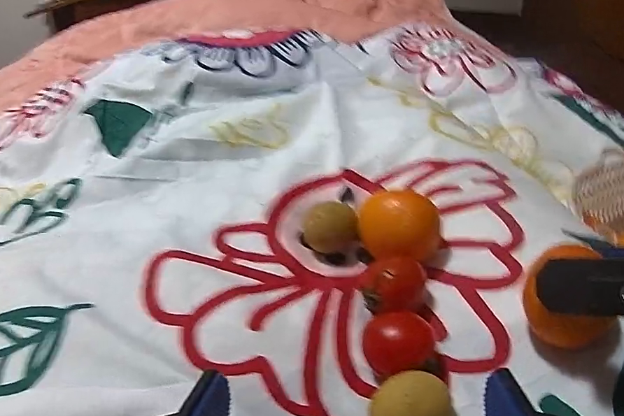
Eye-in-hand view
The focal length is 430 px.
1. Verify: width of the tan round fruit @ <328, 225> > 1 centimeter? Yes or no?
Yes
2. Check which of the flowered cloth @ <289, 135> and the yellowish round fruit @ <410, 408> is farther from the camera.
The flowered cloth
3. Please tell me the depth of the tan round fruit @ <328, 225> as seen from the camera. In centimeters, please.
20.9 centimeters
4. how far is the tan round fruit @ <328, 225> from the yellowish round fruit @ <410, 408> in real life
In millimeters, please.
105 millimeters
